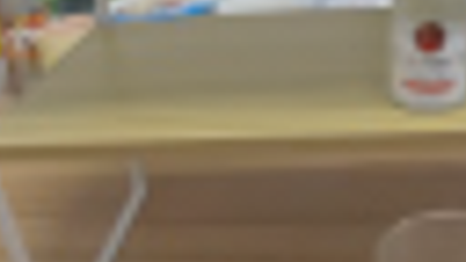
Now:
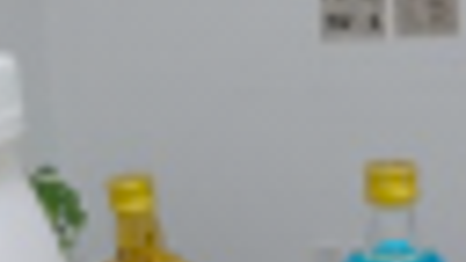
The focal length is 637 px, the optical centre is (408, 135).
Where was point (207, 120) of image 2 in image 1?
out of view
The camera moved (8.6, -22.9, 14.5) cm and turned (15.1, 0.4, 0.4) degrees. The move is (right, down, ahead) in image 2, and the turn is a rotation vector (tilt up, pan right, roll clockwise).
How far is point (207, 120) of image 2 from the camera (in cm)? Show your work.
Same point in image 1: out of view, so can't triangulate
Depth by eye ≈ 191.7 cm
